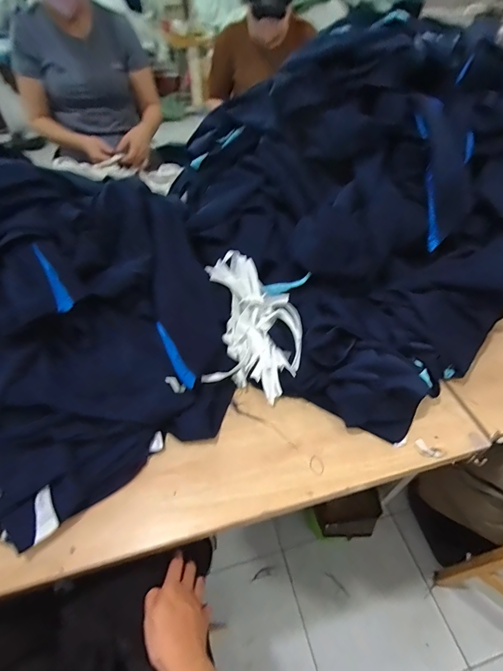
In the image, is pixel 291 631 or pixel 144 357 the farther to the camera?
pixel 291 631

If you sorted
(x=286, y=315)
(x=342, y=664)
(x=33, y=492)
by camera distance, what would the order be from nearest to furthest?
(x=33, y=492) → (x=286, y=315) → (x=342, y=664)

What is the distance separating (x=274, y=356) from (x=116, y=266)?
300 mm

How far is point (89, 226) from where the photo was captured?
0.557m

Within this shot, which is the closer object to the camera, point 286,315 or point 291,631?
point 286,315

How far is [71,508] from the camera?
0.467 metres

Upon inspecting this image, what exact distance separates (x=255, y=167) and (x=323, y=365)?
1.364ft

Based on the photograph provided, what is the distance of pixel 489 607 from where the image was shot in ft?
3.345

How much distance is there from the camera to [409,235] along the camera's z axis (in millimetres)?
632

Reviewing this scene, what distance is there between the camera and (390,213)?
61.6cm

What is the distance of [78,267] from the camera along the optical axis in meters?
0.512

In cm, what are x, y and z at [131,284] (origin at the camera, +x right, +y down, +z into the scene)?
(-18.9, -8.1, 54.5)

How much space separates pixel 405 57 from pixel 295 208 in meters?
0.291

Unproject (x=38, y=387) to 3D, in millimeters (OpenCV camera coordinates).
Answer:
(-309, 75, 500)

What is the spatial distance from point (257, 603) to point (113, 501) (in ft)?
2.625

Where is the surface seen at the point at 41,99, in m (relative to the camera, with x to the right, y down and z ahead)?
(-0.714, -0.804, 1.177)

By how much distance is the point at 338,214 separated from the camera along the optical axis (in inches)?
22.52

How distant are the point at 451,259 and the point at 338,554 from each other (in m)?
0.978

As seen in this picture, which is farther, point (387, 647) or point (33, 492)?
point (387, 647)

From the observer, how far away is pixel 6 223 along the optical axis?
52.4cm

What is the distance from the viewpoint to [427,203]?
2.086ft

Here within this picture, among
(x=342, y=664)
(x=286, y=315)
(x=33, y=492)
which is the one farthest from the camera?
(x=342, y=664)

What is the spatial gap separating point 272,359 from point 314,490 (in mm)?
218
